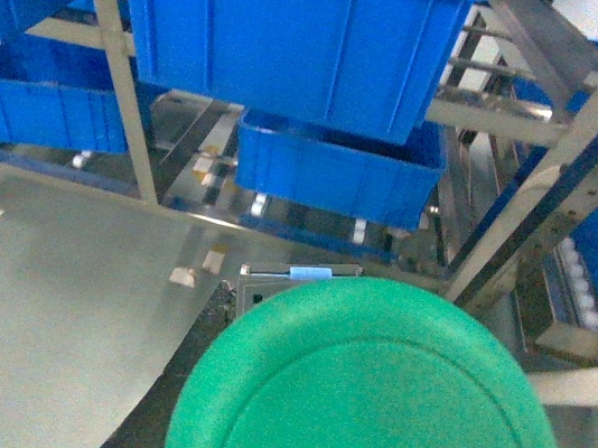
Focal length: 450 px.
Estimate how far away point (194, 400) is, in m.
0.075
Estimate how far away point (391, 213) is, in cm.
95.5
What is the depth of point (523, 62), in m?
0.795
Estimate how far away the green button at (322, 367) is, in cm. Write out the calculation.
Physical size ≈ 5.6 cm
Opposite edges: (195, 367), (520, 367)
Size in pixels = 520 - 195 = 325 px
Depth = focal length × physical size / size in pixels = 450 × 5.6 / 325 = 7.8 cm
